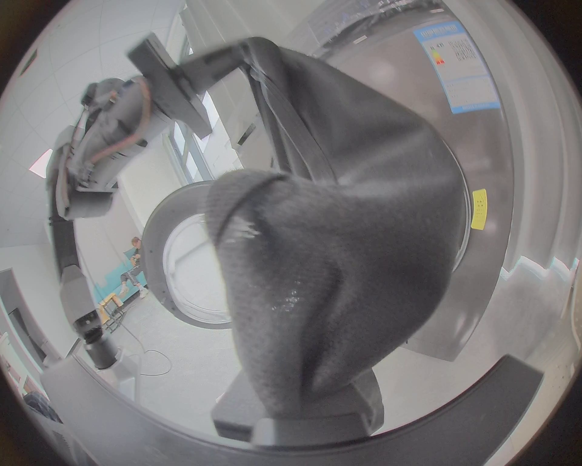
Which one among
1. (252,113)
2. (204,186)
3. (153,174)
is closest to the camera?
(252,113)

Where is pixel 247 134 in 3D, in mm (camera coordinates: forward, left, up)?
(368, 117, 260)

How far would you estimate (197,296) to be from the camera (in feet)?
1.280

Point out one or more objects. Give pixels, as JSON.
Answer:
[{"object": "bunched fabric", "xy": [340, 255]}]

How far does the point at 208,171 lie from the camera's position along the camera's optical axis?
2347mm

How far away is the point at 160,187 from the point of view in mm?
2813

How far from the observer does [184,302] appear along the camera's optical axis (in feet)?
1.238

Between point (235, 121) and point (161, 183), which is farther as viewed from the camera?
point (161, 183)

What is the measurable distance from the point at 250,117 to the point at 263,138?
0.063 m

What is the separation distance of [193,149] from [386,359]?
3.186 meters

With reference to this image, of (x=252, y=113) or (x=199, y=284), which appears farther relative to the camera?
(x=199, y=284)

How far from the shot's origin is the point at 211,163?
2153 mm

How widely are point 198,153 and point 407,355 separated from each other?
3164mm

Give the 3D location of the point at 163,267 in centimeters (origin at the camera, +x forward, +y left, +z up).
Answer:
(34.8, 34.4, -9.3)

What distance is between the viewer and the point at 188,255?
0.368m

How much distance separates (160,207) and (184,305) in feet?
0.927

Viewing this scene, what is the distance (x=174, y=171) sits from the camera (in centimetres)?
300.8

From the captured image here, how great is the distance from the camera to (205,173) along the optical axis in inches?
91.87
